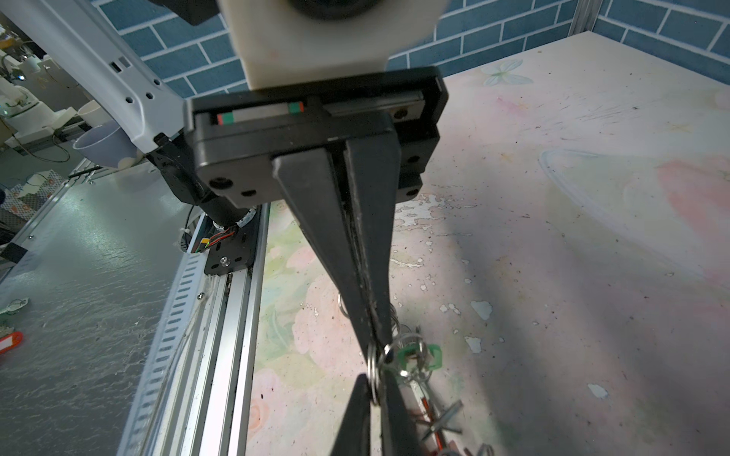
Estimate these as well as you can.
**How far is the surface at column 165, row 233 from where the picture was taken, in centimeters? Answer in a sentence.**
The z-distance from the camera to the surface at column 165, row 233 is 44.3 cm.

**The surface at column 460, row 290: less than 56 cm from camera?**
Yes

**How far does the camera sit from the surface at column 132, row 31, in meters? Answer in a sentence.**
The surface at column 132, row 31 appears at a camera distance of 0.474 m.

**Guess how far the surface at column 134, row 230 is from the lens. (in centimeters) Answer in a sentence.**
The camera is separated from the surface at column 134, row 230 by 46.9 cm.

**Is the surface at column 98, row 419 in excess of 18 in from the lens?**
No

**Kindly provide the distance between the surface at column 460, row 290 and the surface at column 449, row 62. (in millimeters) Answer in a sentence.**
Going straight from the surface at column 460, row 290 to the surface at column 449, row 62 covers 557 mm.

